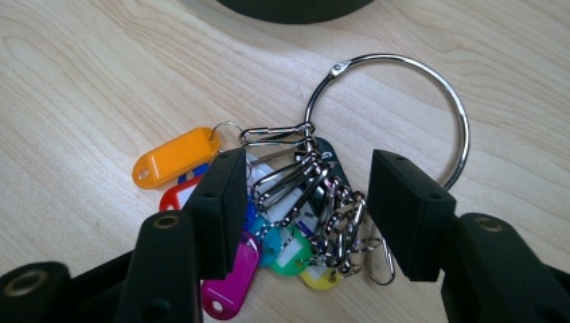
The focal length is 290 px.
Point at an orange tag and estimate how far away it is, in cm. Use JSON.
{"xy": [191, 151], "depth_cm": 14.6}
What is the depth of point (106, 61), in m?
0.162
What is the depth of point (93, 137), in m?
0.155
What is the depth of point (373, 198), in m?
0.103
